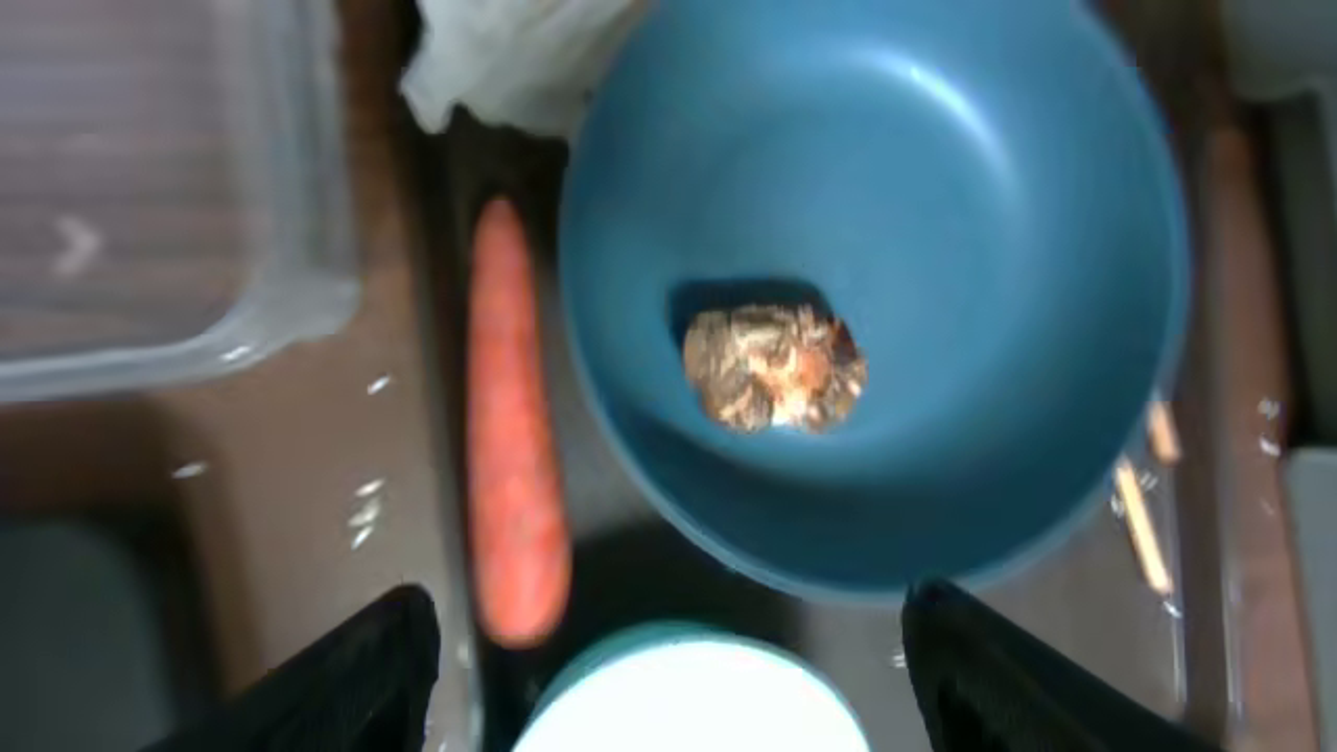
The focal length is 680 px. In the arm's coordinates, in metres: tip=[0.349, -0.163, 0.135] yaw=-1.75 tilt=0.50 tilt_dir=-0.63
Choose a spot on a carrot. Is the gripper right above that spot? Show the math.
Carrot: pixel (517, 523)
Where the gripper would land: (577, 472)
Error right in the picture ≈ -0.019 m
Error up in the picture ≈ -0.011 m
Picture right, in the arm's axes = (cos(yaw), sin(yaw)) = (cos(-1.75), sin(-1.75)) = (-0.178, -0.984)
Picture up, in the arm's axes = (-sin(yaw), cos(yaw)) = (0.984, -0.178)
Move = error right · picture right + error up · picture up = -0.019 · (-0.178, -0.984) + (-0.011) · (0.984, -0.178) = (-0.007, 0.021) m
Goal = tip + move = (0.349, -0.163) + (-0.007, 0.021) = (0.342, -0.142) m
Length of the move = √((-0.007)² + 0.021²) = 0.022 m
Lined up (within 0.02 m)? 0.022 ≥ 0.02, so no
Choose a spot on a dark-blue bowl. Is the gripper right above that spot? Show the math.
Dark-blue bowl: pixel (899, 153)
Where the gripper would land: (577, 472)
Error right in the picture ≈ 0.114 m
Error up in the picture ≈ 0.114 m
Picture right, in the arm's axes = (cos(yaw), sin(yaw)) = (cos(-1.75), sin(-1.75)) = (-0.178, -0.984)
Picture up, in the arm's axes = (-sin(yaw), cos(yaw)) = (0.984, -0.178)
Move = error right · picture right + error up · picture up = 0.114 · (-0.178, -0.984) + 0.114 · (0.984, -0.178) = (0.092, -0.132) m
Goal = tip + move = (0.349, -0.163) + (0.092, -0.132) = (0.441, -0.295) m
Length of the move = √(0.092² + (-0.132)²) = 0.161 m
Lined up (within 0.02 m)? 0.161 ≥ 0.02, so no
